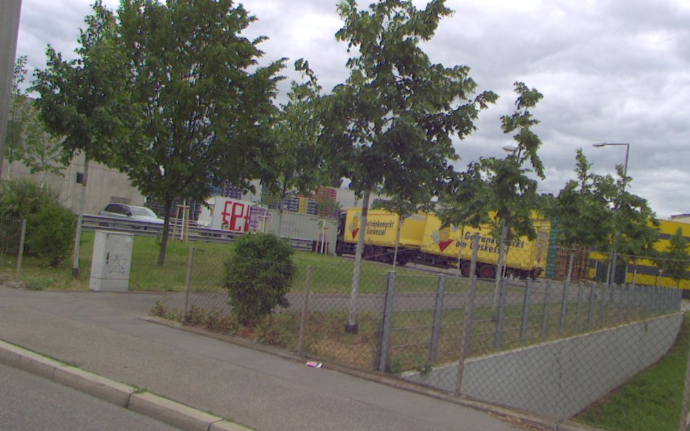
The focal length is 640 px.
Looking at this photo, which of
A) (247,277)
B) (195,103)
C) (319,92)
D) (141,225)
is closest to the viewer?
(247,277)

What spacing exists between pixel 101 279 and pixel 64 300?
1789 mm

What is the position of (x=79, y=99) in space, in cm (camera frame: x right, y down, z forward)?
(-532, -222, 1322)

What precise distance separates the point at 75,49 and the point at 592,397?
1361 cm

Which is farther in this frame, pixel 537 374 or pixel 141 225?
pixel 141 225

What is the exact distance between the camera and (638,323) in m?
20.0

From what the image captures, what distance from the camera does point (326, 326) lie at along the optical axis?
10.4 meters

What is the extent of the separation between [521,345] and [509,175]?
4263 mm

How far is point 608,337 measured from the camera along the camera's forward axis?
16190 millimetres

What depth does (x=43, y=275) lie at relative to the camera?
13.2 meters

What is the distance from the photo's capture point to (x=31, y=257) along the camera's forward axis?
16486 mm

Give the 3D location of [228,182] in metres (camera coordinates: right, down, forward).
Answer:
(-3.60, -0.97, 20.04)

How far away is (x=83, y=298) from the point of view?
1051 cm

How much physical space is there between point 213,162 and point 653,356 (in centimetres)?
1754

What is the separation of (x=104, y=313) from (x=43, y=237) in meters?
6.53

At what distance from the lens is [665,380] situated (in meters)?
20.0

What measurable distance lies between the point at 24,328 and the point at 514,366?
6983 millimetres

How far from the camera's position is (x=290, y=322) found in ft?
31.5

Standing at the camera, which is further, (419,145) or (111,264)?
(111,264)

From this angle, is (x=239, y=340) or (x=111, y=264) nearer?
(x=239, y=340)

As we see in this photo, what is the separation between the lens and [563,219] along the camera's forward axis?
20.0m

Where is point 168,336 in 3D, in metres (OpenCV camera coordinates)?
(-2.14, 1.43, 7.82)

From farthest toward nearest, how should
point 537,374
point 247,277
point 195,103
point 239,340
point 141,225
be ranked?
point 141,225 → point 195,103 → point 537,374 → point 247,277 → point 239,340
